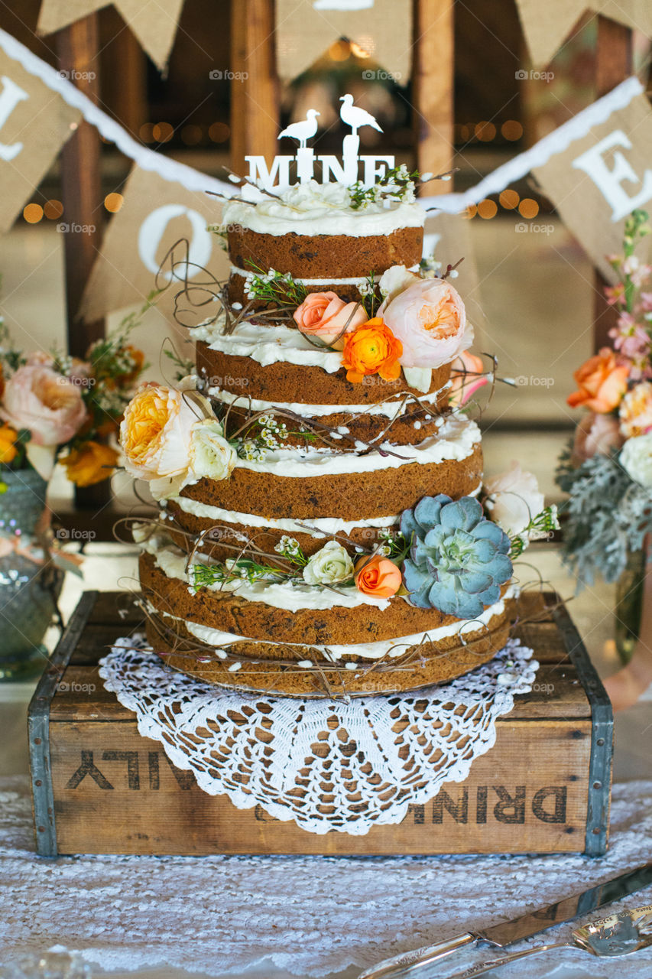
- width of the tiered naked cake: 0.28 m
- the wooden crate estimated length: 0.48 m
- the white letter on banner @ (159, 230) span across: 0.08 m
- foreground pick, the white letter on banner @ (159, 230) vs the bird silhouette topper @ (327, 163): the bird silhouette topper
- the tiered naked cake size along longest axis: 0.41 m
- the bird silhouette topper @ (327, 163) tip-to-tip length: 0.12 m
